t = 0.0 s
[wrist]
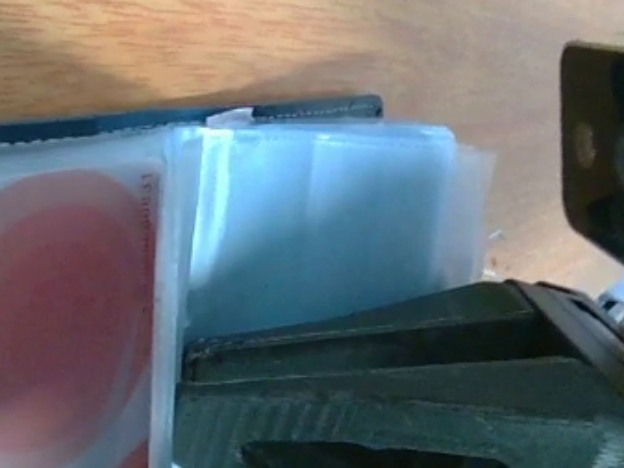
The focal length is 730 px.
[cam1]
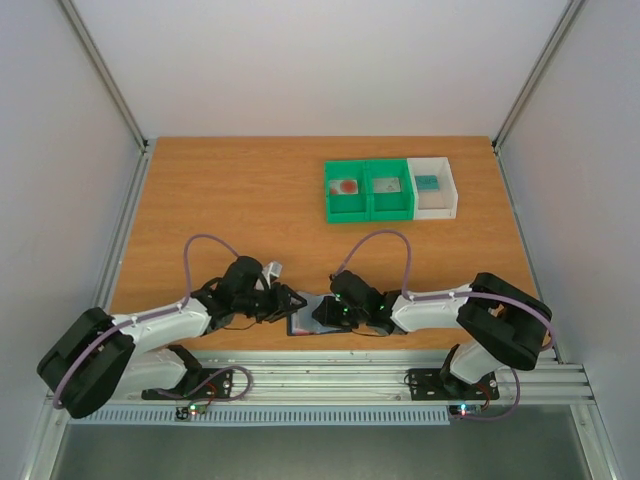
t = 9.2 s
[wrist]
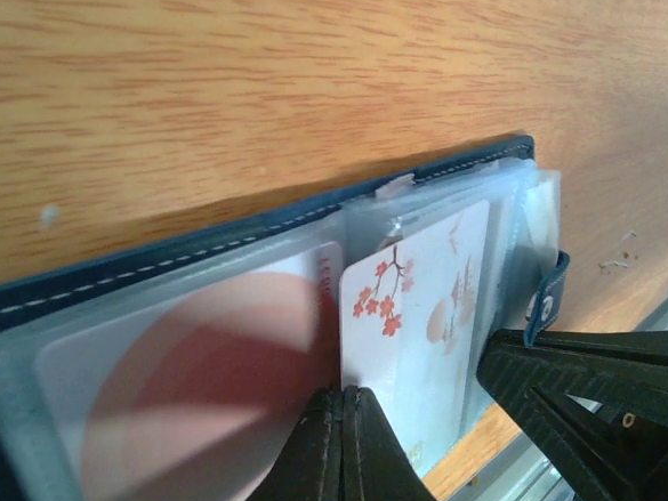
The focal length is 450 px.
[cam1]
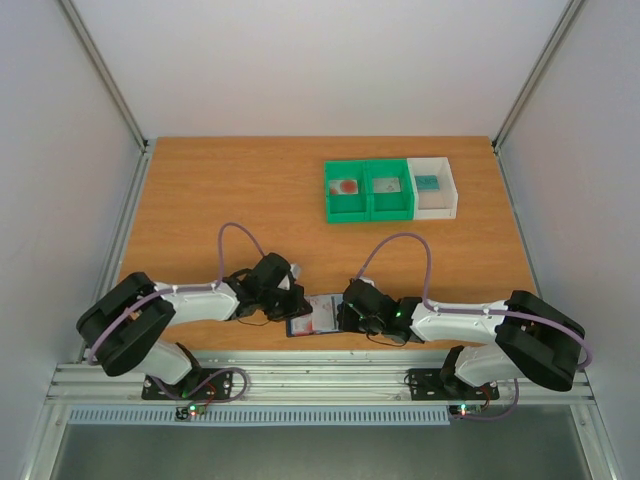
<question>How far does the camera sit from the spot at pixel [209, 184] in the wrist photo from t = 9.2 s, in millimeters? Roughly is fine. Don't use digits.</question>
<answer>Seventy-eight millimetres.</answer>
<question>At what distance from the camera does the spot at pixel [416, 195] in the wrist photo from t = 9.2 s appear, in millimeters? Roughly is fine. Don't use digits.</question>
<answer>One hundred three millimetres.</answer>
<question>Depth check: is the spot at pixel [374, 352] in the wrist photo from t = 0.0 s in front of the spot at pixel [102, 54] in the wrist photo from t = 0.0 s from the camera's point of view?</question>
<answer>No.</answer>
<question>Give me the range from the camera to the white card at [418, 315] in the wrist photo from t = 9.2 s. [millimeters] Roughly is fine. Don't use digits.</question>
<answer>One hundred nine millimetres.</answer>
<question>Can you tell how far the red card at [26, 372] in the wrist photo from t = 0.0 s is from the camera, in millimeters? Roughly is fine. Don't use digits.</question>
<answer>One hundred nineteen millimetres.</answer>
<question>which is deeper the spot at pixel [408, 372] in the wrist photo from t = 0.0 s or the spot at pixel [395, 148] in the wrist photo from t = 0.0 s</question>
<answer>The spot at pixel [395, 148] in the wrist photo from t = 0.0 s.</answer>
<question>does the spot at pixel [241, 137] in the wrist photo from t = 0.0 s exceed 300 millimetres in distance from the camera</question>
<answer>No.</answer>
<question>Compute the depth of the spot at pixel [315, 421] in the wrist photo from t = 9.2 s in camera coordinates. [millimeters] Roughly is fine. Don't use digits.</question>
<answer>Seventy-six millimetres.</answer>
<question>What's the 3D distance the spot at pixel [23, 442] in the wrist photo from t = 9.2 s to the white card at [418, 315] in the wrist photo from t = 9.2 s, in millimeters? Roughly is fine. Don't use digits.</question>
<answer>Eighty millimetres.</answer>
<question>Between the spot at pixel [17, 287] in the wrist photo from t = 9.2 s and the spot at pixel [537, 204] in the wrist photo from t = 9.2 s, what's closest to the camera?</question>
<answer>The spot at pixel [17, 287] in the wrist photo from t = 9.2 s.</answer>
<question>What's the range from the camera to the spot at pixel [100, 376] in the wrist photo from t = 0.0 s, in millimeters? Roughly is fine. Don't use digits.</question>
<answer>One hundred thirty-three millimetres.</answer>
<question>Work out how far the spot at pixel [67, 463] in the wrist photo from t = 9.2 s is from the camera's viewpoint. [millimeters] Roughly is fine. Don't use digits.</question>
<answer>Sixty-nine millimetres.</answer>
